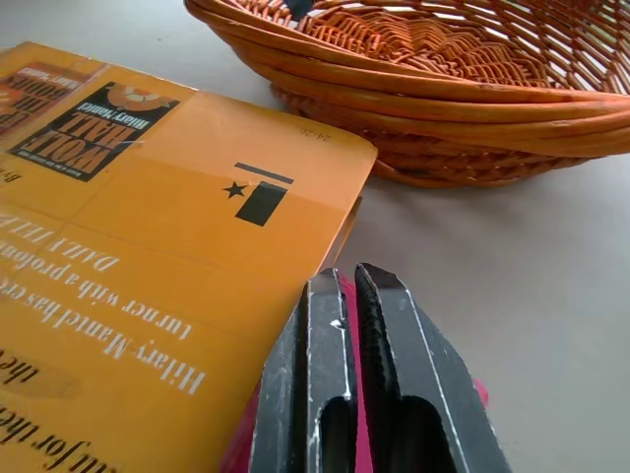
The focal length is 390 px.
Give me the depth of point (x=31, y=132). I need it in inches. Just the number. 5.3
Give me the depth of point (x=562, y=368). I need it in inches. Just the number. 4.9
Give me the depth of point (x=405, y=50). I need it in inches. Just the number. 9.6
Give me the depth of point (x=426, y=103). I need it in inches. Just the number. 4.9
